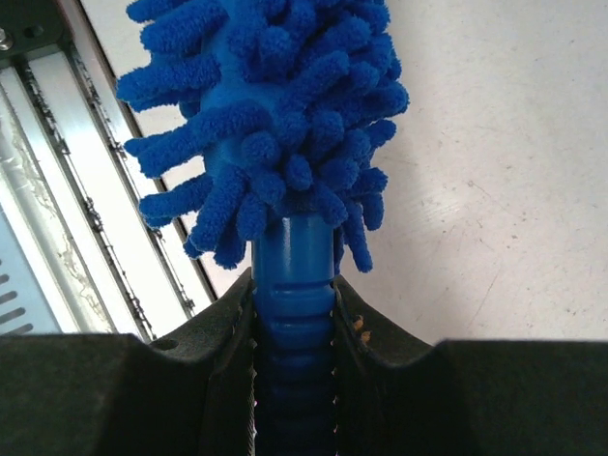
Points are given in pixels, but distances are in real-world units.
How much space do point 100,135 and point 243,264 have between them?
122 millimetres

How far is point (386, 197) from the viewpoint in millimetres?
277

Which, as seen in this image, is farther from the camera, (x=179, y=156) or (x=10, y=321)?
(x=10, y=321)

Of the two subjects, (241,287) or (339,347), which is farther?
(241,287)

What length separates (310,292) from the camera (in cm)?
10.4

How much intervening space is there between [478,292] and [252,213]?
0.813ft

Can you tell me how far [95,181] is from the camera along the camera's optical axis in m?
0.24

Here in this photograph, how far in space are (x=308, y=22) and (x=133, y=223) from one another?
0.643ft

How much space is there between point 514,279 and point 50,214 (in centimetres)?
32.8

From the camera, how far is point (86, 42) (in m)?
0.24

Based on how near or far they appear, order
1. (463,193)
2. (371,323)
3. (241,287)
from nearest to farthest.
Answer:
(371,323)
(241,287)
(463,193)

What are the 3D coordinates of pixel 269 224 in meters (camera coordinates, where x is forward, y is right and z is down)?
(0.098, -0.009, -0.001)

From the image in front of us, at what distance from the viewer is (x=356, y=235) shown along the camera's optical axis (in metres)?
0.10

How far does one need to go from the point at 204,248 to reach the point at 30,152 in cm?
20.2

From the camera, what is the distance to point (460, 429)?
1.32 inches

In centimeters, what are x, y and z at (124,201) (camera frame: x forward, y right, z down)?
(24.2, -11.5, -1.7)

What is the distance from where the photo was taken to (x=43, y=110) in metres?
0.24

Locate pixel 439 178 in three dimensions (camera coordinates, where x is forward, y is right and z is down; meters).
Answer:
(0.285, 0.101, -0.037)

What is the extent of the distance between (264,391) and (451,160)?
24.0 cm

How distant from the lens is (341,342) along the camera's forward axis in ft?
0.30

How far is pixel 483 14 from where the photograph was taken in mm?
297

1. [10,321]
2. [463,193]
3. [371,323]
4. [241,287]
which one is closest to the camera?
[371,323]

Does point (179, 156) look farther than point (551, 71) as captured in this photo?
No
